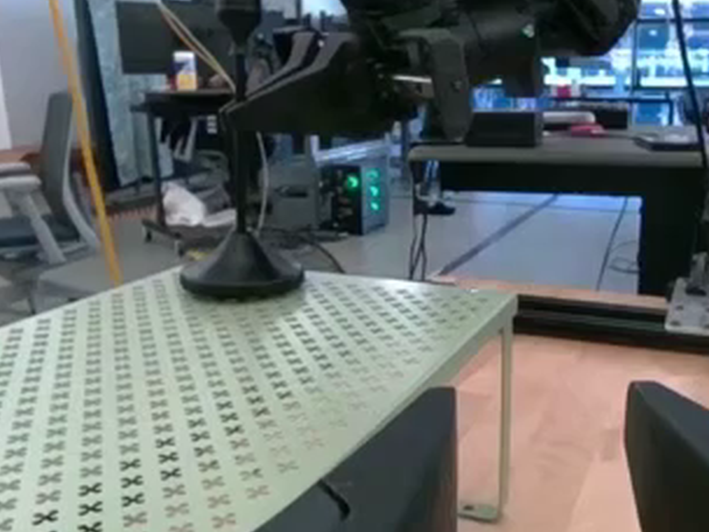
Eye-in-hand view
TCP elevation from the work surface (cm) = 21.7
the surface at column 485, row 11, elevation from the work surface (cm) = 28.9
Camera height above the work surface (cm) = 26.7
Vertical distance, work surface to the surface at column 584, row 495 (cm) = 0.0
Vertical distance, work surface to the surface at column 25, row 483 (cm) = 13.9
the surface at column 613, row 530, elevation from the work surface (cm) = 0.0
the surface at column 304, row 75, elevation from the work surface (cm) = 25.1
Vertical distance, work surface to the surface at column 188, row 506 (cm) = 14.1
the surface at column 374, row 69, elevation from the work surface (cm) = 25.4
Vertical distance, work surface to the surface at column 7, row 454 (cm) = 13.8
